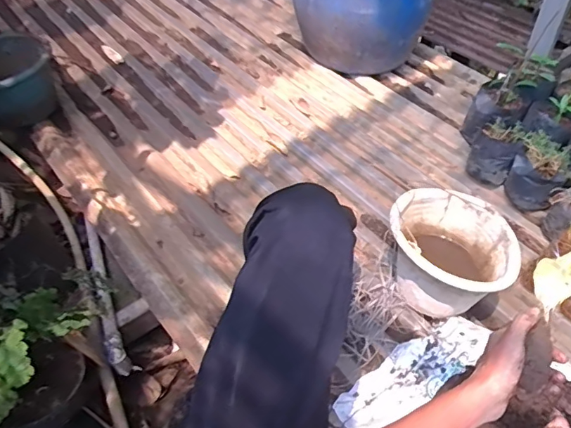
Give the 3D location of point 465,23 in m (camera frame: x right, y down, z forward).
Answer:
(0.734, -0.777, 1.822)

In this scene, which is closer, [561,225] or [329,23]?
[561,225]

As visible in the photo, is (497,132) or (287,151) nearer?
(497,132)

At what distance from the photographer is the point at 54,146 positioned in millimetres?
1248

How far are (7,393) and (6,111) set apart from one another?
80.4 cm

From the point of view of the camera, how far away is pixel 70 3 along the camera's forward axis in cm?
169.3

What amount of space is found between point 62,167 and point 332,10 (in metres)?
0.82

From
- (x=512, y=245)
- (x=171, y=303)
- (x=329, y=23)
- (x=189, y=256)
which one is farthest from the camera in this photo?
(x=329, y=23)

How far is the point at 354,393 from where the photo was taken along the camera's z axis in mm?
799

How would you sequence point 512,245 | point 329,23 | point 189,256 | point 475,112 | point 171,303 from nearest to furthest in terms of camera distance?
point 512,245 → point 171,303 → point 189,256 → point 475,112 → point 329,23

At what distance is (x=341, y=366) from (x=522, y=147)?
685 millimetres

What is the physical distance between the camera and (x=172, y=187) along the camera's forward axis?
1159mm

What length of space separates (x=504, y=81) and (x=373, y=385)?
2.795 feet

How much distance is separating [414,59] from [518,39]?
0.52 m

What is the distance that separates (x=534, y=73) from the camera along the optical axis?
123.0 cm

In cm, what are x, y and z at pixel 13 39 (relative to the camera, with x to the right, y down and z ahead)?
(-66.6, -43.5, 127.6)

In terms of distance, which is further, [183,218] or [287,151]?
[287,151]

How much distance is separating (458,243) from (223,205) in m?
0.54

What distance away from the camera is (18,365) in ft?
2.16

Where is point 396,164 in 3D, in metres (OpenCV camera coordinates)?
(0.291, -0.129, 1.203)

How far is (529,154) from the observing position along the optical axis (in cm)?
105.8

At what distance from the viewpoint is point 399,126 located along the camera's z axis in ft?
4.35

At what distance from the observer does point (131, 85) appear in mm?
1424
